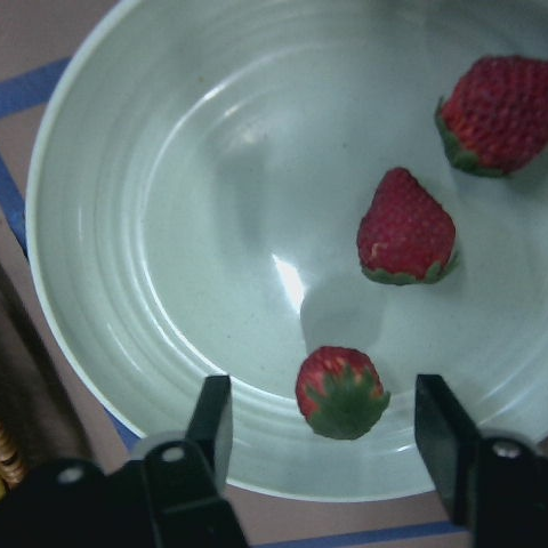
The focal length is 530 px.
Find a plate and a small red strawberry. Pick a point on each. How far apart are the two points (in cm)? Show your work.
Plate: at (220, 139), depth ≈ 16.8 cm
Small red strawberry: at (507, 109), depth ≈ 13.8 cm
Difference in the image plane ≈ 7.8 cm
Depth difference = 16.8 − 13.8 = 3.0 cm
Distance = √(difference in the image plane² + depth difference²) = √(7.8² + 3.0²) = 8.4 cm
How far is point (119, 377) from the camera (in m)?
0.20
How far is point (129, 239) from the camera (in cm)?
18.3
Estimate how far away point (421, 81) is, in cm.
15.8
